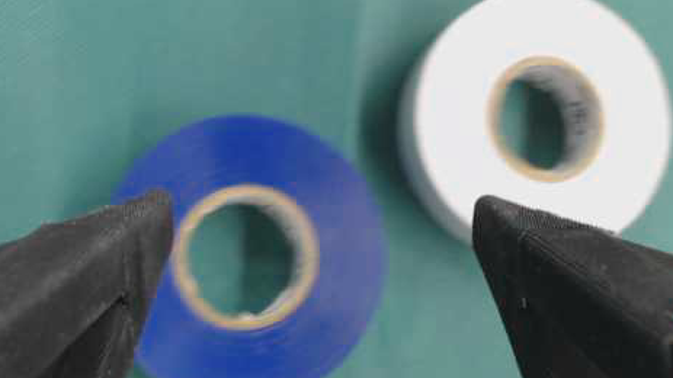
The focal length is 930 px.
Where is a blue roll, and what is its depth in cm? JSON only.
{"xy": [208, 355], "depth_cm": 22.1}
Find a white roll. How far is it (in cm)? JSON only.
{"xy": [547, 37], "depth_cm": 25.6}
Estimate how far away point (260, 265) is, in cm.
24.7
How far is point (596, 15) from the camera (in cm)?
26.0
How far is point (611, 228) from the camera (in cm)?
25.0
